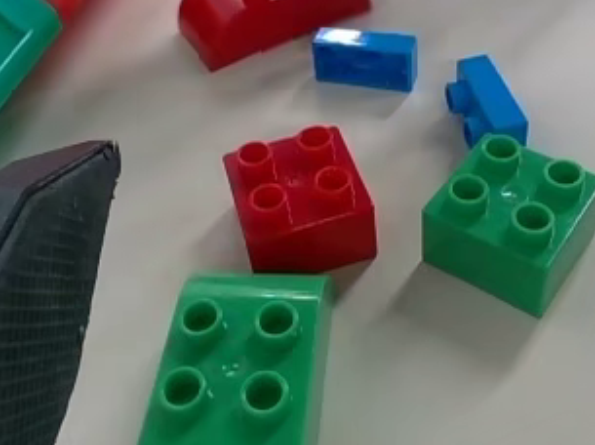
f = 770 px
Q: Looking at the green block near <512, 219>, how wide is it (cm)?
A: 3.6
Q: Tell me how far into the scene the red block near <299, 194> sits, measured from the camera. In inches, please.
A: 7.5
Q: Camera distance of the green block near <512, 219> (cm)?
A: 17.1
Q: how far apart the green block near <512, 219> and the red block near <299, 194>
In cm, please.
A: 5.2
